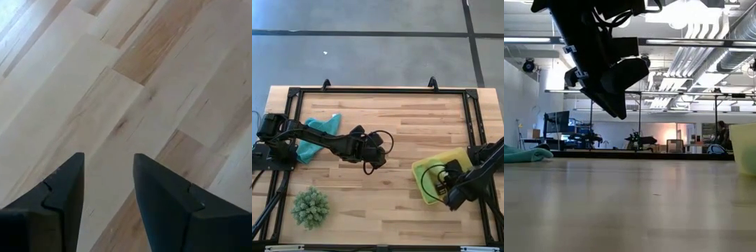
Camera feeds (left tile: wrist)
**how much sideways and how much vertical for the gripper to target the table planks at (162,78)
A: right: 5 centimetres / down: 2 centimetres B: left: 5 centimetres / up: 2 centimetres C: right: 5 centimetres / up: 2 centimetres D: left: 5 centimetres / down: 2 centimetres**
C

